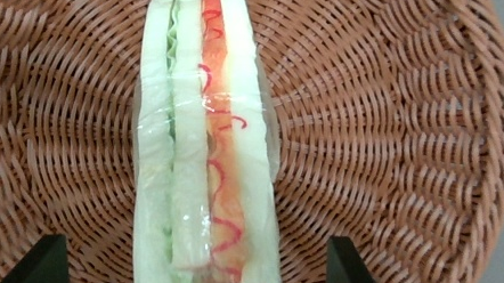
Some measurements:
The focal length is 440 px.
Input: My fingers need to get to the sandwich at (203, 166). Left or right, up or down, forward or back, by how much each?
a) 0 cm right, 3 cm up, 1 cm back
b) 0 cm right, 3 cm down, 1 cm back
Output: a
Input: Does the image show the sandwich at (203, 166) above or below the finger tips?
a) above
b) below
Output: a
